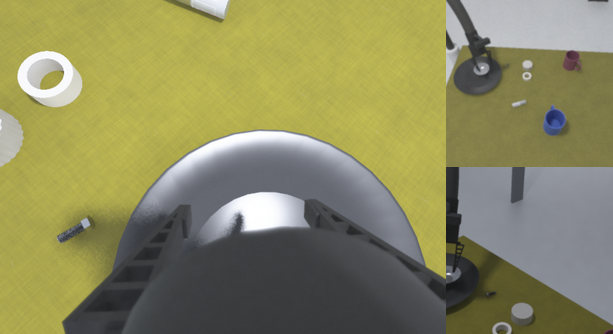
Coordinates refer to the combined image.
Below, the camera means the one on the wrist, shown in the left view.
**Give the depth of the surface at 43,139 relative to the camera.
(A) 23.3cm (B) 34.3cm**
(A) 23.3cm

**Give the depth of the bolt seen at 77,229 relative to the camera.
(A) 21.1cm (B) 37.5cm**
(A) 21.1cm

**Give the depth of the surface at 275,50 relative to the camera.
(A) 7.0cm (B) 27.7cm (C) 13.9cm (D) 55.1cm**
(B) 27.7cm

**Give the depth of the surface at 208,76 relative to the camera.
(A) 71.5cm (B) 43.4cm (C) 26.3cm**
(C) 26.3cm

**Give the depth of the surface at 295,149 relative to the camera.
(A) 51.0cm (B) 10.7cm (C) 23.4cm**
(C) 23.4cm

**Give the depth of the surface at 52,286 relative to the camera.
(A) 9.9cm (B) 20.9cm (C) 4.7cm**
(B) 20.9cm

